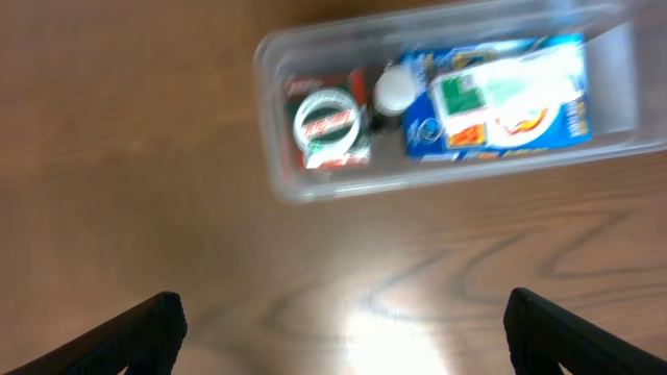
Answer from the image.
The approach-axis offset between the TCP and the white cap is 7 inches.
For the fingertips to be even with the blue carton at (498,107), the arm must advance 9 inches.
Relative to the jaws, the side-to-side position of the blue carton is 6 inches to the right.
The gripper, to aim squarely at the white cap, must move in the image up.
In the left-right direction, the container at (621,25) is displaced from the claw by 11 inches to the right.
Going by the hand-eye camera, the hand must shift toward the container up.
In the gripper's forward direction, the gap from the tips to the container measures 12 inches.
